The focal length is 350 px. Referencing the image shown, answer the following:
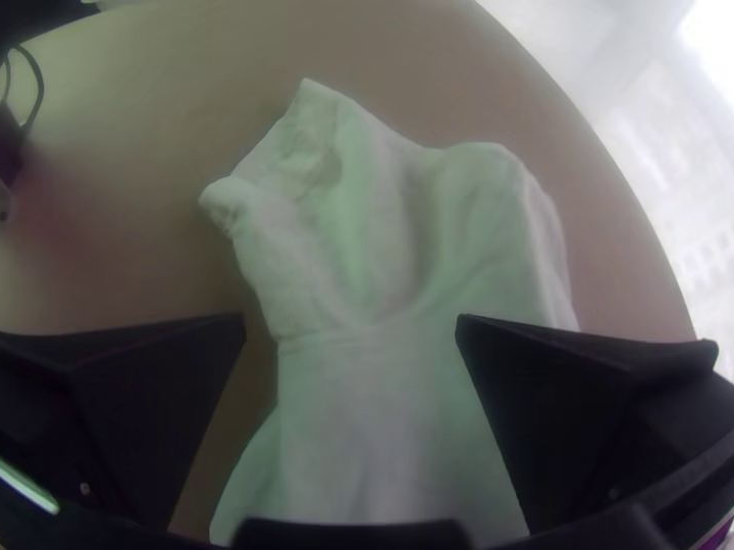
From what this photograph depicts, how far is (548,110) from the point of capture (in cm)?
36.4

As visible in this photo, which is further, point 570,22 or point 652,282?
point 570,22

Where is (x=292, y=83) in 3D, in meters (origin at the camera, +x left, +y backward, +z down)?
(0.065, -0.269, -0.167)

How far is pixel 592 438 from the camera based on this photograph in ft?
0.16

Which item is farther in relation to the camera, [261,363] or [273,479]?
[261,363]

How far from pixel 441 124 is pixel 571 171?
16.3 cm

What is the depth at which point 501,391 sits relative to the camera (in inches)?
3.32

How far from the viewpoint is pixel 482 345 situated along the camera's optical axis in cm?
9.5

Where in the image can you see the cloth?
(374, 407)

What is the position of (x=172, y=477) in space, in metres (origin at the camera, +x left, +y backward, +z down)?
(0.046, -0.066, 0.052)

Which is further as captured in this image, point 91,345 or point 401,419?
point 401,419

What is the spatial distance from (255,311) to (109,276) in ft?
0.32

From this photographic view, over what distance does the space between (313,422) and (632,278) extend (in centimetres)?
34.4

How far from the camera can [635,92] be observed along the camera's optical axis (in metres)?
0.42

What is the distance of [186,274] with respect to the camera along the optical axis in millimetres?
191

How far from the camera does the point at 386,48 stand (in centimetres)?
32.3

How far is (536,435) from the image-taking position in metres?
0.07

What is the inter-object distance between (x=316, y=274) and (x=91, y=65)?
0.33 m
